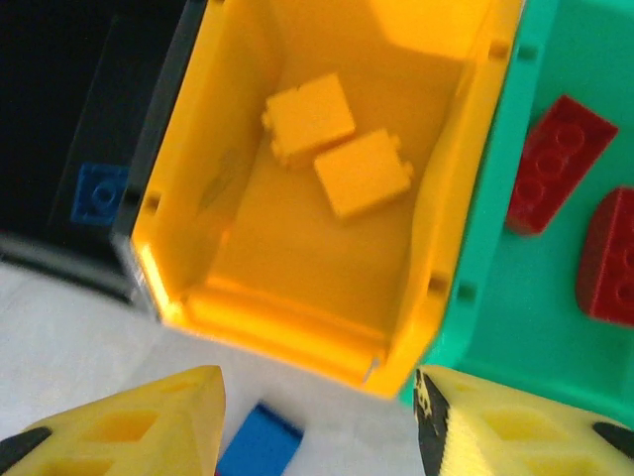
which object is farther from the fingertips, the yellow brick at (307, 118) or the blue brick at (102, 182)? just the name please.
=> the blue brick
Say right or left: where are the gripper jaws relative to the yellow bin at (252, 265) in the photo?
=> right
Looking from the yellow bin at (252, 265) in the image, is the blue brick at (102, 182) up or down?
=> up
